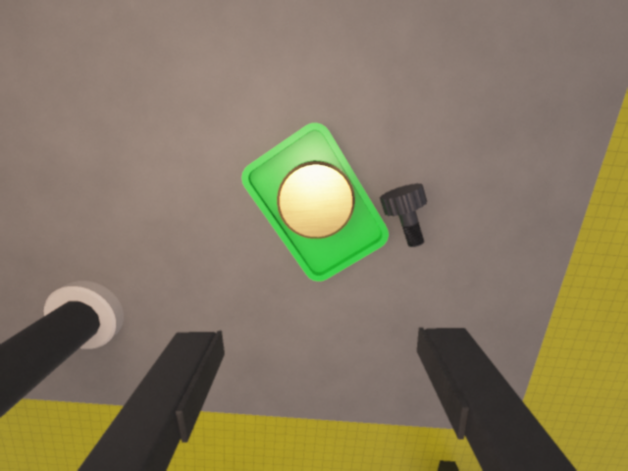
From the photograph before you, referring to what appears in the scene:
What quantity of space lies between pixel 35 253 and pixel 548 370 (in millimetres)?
1763

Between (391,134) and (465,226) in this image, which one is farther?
(465,226)

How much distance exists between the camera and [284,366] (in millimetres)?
435

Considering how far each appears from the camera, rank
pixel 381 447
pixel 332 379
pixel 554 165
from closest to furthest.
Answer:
pixel 554 165 < pixel 332 379 < pixel 381 447

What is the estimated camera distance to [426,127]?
34.7 centimetres

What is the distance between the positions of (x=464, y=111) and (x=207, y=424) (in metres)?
1.629

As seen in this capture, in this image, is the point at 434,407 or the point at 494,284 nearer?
the point at 494,284

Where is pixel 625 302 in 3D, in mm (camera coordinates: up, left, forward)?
(-273, -1263, 1261)

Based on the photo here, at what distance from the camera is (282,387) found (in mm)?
445

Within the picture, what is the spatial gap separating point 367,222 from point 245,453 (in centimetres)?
158.5

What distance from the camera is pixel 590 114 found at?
0.343m

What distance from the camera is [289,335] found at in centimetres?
42.1

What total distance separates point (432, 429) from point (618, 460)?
93.4 centimetres

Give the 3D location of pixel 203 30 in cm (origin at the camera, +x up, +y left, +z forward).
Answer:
(21.1, 11.4, 32.2)

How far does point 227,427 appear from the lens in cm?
144.2

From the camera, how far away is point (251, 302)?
1.338 ft

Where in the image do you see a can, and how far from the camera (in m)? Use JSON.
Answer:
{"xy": [315, 199], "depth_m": 0.332}

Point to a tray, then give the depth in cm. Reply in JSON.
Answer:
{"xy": [322, 251], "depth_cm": 38.5}

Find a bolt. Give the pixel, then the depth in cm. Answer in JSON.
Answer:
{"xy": [405, 206], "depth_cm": 32.4}

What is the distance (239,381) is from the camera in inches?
17.40
